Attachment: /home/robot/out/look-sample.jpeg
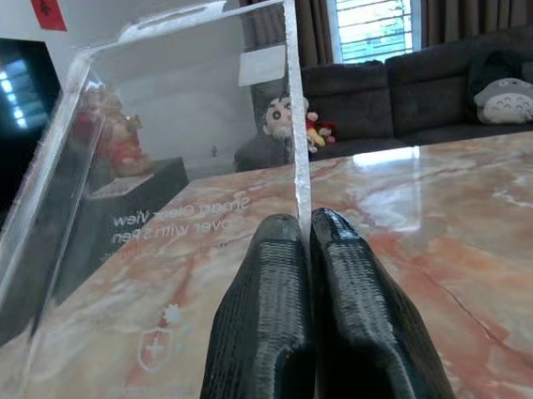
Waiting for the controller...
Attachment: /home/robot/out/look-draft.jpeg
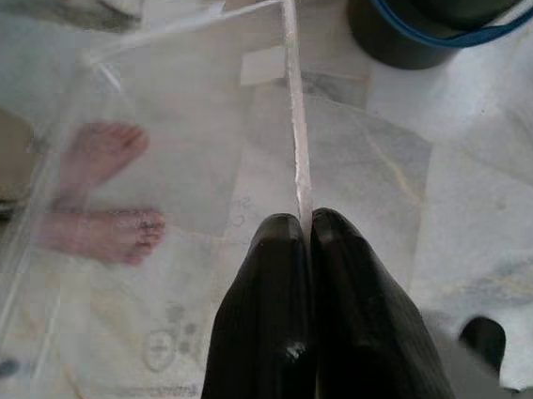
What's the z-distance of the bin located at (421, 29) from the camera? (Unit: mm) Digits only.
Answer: 528
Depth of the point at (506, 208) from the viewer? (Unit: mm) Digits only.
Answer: 634
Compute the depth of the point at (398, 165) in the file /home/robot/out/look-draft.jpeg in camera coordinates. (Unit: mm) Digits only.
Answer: 659
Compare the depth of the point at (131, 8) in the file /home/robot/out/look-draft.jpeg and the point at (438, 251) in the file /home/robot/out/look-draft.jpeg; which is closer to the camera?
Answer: point at (438, 251) in the file /home/robot/out/look-draft.jpeg
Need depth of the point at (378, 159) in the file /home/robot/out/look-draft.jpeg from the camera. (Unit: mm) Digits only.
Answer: 663
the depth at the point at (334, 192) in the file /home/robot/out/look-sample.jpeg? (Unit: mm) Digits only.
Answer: 593
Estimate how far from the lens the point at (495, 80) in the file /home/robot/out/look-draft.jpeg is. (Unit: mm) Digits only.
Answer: 660
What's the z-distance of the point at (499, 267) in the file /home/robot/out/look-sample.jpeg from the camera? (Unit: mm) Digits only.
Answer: 334
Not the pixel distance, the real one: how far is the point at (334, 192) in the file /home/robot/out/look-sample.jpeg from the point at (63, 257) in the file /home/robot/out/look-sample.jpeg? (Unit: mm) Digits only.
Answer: 484
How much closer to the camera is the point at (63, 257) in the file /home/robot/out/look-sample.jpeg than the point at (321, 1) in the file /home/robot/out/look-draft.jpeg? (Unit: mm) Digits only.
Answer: 566
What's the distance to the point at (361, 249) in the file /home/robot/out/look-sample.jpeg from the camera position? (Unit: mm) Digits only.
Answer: 72
